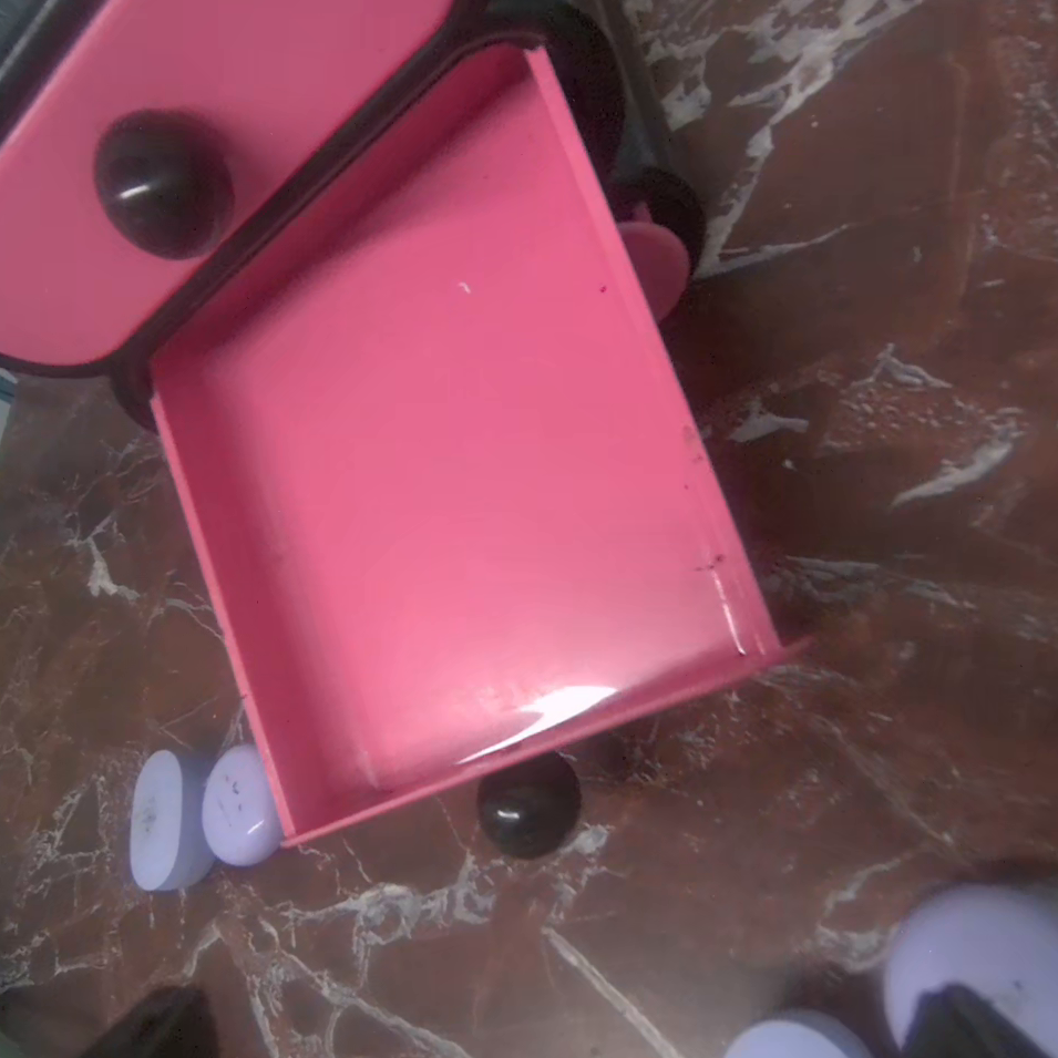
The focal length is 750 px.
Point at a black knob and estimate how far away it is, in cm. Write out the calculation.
Location: (163, 180)
Edge pixels: (103, 208), (221, 162)
Size in pixels = sqrt((221 - 103)^2 + (208 - 162)^2) = 127 px
Real size: about 2.9 cm
Distance = focal length * real size / size in pixels = 750 * 2.9 / 127 = 17.1 cm
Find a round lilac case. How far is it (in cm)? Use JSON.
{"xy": [983, 936], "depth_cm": 17.1}
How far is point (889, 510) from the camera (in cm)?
22.2
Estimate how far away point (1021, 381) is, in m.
0.210
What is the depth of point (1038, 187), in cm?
21.8
